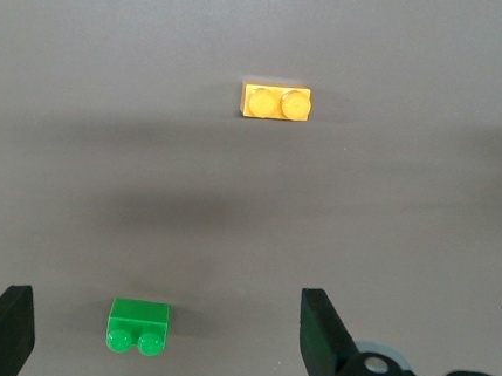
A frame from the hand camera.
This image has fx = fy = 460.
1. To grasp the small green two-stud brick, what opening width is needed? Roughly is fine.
6 cm
